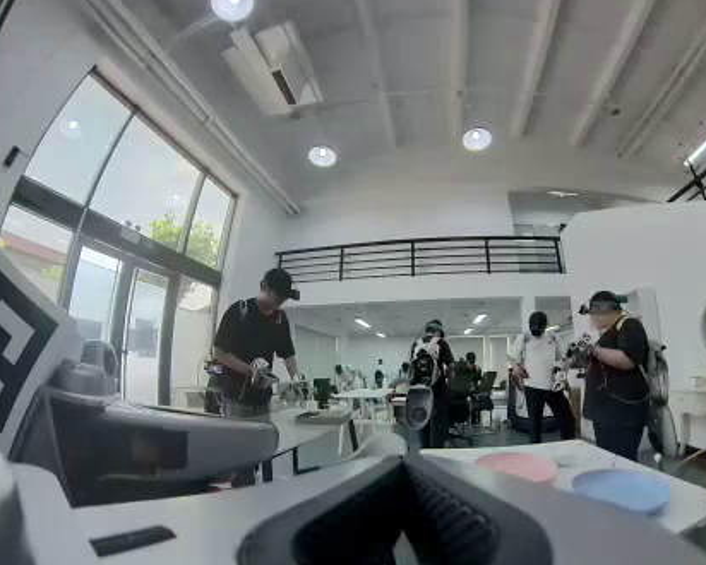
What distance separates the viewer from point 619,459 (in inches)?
16.33

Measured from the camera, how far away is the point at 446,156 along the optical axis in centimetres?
557.3

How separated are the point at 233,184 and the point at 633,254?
259.11 inches

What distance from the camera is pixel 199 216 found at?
14.554 feet

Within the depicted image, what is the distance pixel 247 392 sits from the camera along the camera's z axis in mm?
1634

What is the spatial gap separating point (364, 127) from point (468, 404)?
568.2 centimetres

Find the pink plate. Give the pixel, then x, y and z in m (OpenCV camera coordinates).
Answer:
[518,466], at (0.487, 0.549, 0.550)

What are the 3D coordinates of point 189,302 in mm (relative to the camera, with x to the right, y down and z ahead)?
(-2726, 244, 4105)

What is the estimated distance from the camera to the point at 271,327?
5.871 ft

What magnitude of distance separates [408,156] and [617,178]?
16.934 feet

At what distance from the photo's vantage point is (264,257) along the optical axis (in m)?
5.596

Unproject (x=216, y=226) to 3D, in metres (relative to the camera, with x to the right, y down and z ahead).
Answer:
(-2.574, -1.093, 4.837)

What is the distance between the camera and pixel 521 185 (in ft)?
16.087

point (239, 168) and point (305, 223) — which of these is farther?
point (305, 223)

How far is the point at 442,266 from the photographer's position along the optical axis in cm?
490.8

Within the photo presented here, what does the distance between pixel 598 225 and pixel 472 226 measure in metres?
2.453

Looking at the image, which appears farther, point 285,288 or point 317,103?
point 317,103

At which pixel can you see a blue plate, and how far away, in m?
(621, 488), 0.283 m
